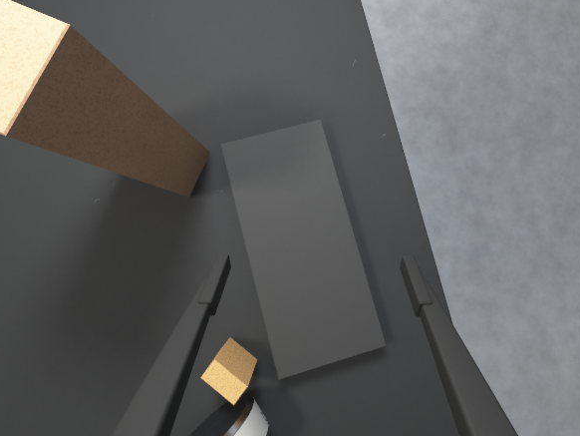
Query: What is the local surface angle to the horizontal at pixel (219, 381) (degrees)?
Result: 0°
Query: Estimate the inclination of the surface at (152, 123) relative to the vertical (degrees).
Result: 0°
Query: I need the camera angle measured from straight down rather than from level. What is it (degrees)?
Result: 4°
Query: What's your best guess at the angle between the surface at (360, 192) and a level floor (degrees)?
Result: 0°
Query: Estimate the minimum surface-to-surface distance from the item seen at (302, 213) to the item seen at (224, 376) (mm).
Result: 20 mm
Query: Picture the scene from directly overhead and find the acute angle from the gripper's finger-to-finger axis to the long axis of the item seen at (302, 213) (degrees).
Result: 74°
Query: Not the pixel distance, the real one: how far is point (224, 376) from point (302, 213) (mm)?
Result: 167 mm
